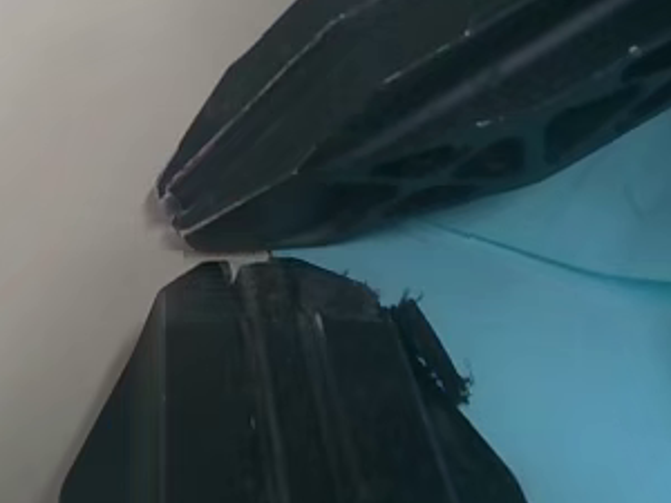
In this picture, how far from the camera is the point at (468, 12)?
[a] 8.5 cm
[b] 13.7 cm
a

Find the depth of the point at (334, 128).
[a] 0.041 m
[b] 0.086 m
b

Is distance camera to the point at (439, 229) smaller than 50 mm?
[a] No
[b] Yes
a

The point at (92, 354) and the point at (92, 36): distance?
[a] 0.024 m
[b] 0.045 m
b

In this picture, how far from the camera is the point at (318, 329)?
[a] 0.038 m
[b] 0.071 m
b

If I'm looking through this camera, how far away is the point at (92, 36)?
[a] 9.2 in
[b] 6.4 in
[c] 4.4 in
c

